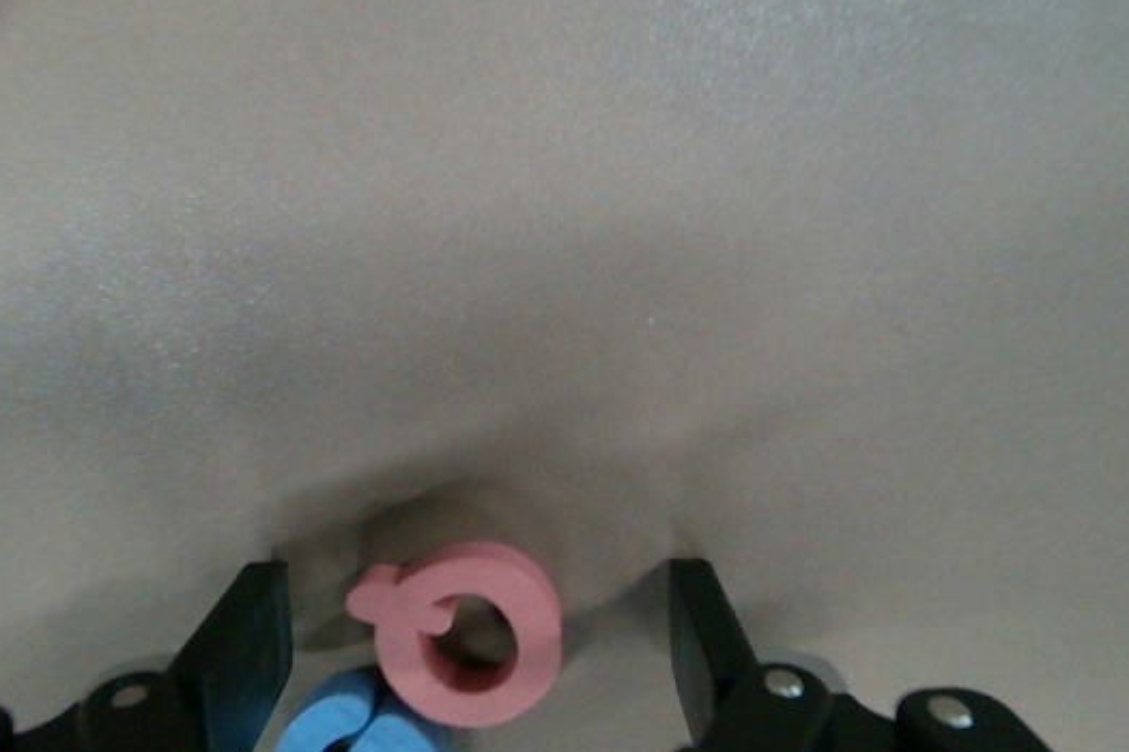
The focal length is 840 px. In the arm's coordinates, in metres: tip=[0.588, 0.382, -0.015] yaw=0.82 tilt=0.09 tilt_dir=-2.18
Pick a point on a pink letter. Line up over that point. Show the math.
Pink letter: pixel (465, 630)
Where the gripper would land: (479, 589)
Offset right in the image ≈ -0.001 m
Offset up in the image ≈ -0.001 m
Image right, in the arm's axes = (cos(yaw), sin(yaw)) = (cos(0.82), sin(0.82)) = (0.682, 0.731)
Image up, in the arm's axes = (-sin(yaw), cos(yaw)) = (-0.731, 0.682)
Move = offset right × image right + offset up × image up = -0.001 × (0.682, 0.731) + (-0.001) × (-0.731, 0.682) = (0.000, -0.001) m
Goal = tip + move = (0.588, 0.382) + (0.000, -0.001) = (0.588, 0.381) m
Distance to move = √(0.000² + (-0.001)²) = 0.001 m
Already lined up (within 0.02 m)? 0.001 < 0.02, so yes
